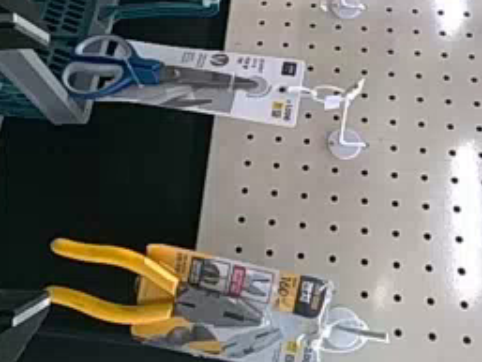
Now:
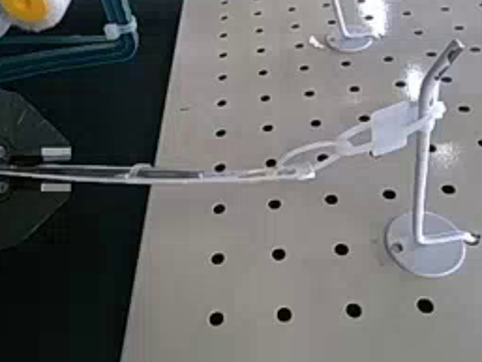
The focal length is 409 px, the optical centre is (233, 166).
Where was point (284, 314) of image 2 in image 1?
[276, 165]
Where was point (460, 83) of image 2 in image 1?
[397, 56]
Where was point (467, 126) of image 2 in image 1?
[388, 86]
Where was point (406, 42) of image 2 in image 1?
[378, 16]
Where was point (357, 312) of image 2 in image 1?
[306, 168]
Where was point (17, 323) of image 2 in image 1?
[147, 151]
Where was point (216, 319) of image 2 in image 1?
[247, 163]
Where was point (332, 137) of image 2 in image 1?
[317, 79]
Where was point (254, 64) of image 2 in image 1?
[282, 15]
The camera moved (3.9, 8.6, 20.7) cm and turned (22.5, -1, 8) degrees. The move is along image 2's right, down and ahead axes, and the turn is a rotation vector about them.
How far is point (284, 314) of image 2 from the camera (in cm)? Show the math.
In image 1: (276, 165)
Lens distortion: small
With the camera's turn undone = (276, 165) rotated by (-22.5, 1, -8) degrees = (298, 327)
Disparity in x = 298 − 284 = 14 px
Pixels from centre = 298 − 233 = 65 px
Depth = (focal length × move right − pixels from centre × move ahead) ÷ disparity = (409 × 3.9 − 65 × 20.7) ÷ 14 = (1595.1 − 1345.5) ÷ 14 = 249.6 ÷ 14 = 17.8 cm
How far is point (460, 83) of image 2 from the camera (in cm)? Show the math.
In image 1: (397, 56)
Lens distortion: small
With the camera's turn undone = (397, 56) rotated by (-22.5, 1, -8) degrees = (394, 197)
Disparity in y = 197 − 83 = 114 px
Pixels from centre = 197 − 166 = 31 px
Depth = (focal length × move down − pixels from centre × move ahead) ÷ disparity = (409 × 8.6 − 31 × 20.7) ÷ 114 = (3517.4 − 641.7) ÷ 114 = 2875.7 ÷ 114 = 25.2 cm
